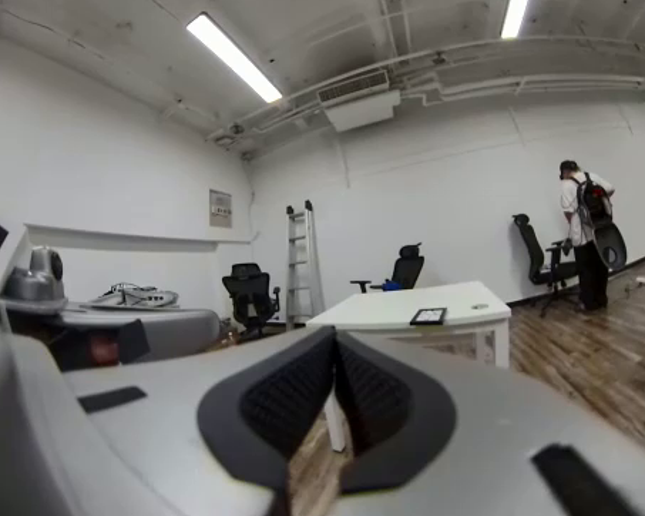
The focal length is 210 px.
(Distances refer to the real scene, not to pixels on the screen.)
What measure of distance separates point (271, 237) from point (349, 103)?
2331 mm

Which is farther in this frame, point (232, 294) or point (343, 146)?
point (343, 146)

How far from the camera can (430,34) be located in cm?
164.7

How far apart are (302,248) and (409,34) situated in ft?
10.52

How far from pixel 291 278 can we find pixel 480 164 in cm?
311.1

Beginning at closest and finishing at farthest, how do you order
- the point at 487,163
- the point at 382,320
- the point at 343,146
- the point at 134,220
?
the point at 382,320
the point at 134,220
the point at 487,163
the point at 343,146

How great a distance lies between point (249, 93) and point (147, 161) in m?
1.58

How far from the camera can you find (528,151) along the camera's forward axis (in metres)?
1.97

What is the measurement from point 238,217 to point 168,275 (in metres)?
1.46

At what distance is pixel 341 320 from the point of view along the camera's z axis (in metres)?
0.95

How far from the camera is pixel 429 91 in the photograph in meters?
2.14

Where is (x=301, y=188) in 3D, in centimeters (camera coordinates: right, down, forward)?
(-35.1, -109.9, 330.3)

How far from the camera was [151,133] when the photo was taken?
199.1 cm

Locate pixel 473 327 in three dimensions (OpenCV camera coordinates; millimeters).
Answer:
(526, 263, 662)

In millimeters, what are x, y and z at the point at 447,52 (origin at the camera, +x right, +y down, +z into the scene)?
(1600, -2557, 1697)

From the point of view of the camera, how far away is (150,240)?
7.045ft

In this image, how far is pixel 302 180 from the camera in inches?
129.35

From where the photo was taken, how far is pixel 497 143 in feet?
7.03

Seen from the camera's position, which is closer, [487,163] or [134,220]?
[134,220]

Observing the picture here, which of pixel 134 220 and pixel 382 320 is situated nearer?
pixel 382 320

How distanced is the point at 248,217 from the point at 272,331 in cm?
190.6

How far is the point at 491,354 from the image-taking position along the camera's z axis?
68.4 cm

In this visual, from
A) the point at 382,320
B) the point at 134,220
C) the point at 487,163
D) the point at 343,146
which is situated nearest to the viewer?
the point at 382,320
